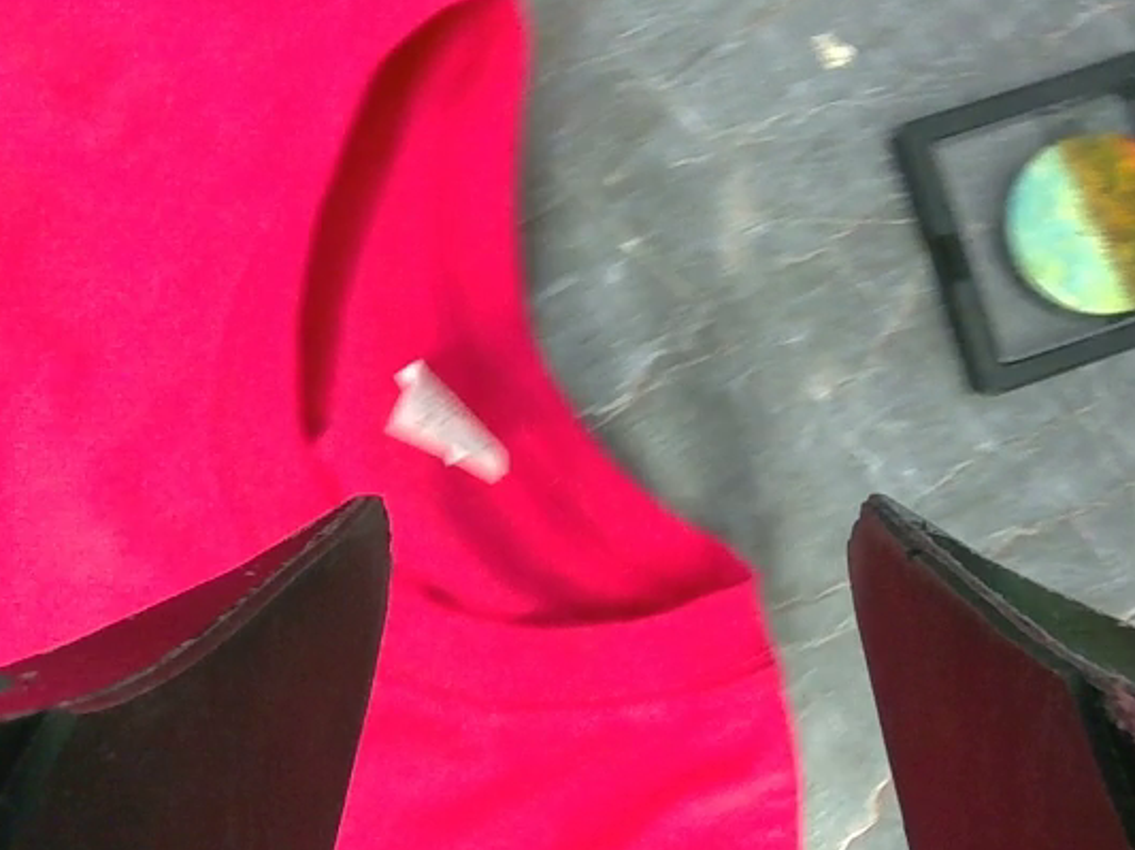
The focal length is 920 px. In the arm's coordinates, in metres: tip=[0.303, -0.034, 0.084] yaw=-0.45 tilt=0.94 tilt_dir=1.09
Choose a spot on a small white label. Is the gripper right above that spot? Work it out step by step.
Small white label: at (446, 420)
Where the gripper would land: (609, 497)
Error right in the image ~ -0.037 m
Error up in the image ~ 0.018 m
Image right, in the arm's axes = (cos(yaw), sin(yaw)) = (cos(-0.45), sin(-0.45)) = (0.900, -0.435)
Image up, in the arm's axes = (-sin(yaw), cos(yaw)) = (0.435, 0.900)
Move = error right * image right + error up * image up = -0.037 * (0.900, -0.435) + 0.018 * (0.435, 0.900) = (-0.025, 0.032) m
New position = tip + move = (0.303, -0.034) + (-0.025, 0.032) = (0.278, -0.002) m
Length of the move = sqrt((-0.025)**2 + 0.032**2) = 0.041 m
Lined up (within 0.02 m)? 0.041 >= 0.02, so no
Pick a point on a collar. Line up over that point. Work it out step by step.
Collar: at (433, 301)
Where the gripper would land: (609, 497)
Error right in the image ~ -0.041 m
Error up in the image ~ 0.045 m
Image right, in the arm's axes = (cos(yaw), sin(yaw)) = (cos(-0.45), sin(-0.45)) = (0.900, -0.435)
Image up, in the arm's axes = (-sin(yaw), cos(yaw)) = (0.435, 0.900)
Move = error right * image right + error up * image up = -0.041 * (0.900, -0.435) + 0.045 * (0.435, 0.900) = (-0.017, 0.058) m
New position = tip + move = (0.303, -0.034) + (-0.017, 0.058) = (0.286, 0.024) m
Length of the move = sqrt((-0.017)**2 + 0.058**2) = 0.060 m
Already lined up (within 0.02 m)? 0.060 >= 0.02, so no
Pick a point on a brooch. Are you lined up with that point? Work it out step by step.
Brooch: at (1099, 222)
Where the gripper would land: (609, 497)
Error right in the image ~ 0.116 m
Error up in the image ~ 0.065 m
Image right, in the arm's axes = (cos(yaw), sin(yaw)) = (cos(-0.45), sin(-0.45)) = (0.900, -0.435)
Image up, in the arm's axes = (-sin(yaw), cos(yaw)) = (0.435, 0.900)
Move = error right * image right + error up * image up = 0.116 * (0.900, -0.435) + 0.065 * (0.435, 0.900) = (0.133, 0.008) m
New position = tip + move = (0.303, -0.034) + (0.133, 0.008) = (0.436, -0.026) m
Length of the move = sqrt(0.133**2 + 0.008**2) = 0.133 m
Lined up (within 0.02 m)? 0.133 >= 0.02, so no
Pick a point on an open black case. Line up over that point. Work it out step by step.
Open black case: at (987, 301)
Where the gripper would land: (609, 497)
Error right in the image ~ 0.094 m
Error up in the image ~ 0.047 m
Image right, in the arm's axes = (cos(yaw), sin(yaw)) = (cos(-0.45), sin(-0.45)) = (0.900, -0.435)
Image up, in the arm's axes = (-sin(yaw), cos(yaw)) = (0.435, 0.900)
Move = error right * image right + error up * image up = 0.094 * (0.900, -0.435) + 0.047 * (0.435, 0.900) = (0.105, 0.001) m
New position = tip + move = (0.303, -0.034) + (0.105, 0.001) = (0.408, -0.033) m
Length of the move = sqrt(0.105**2 + 0.001**2) = 0.105 m
Already lined up (within 0.02 m)? 0.105 >= 0.02, so no
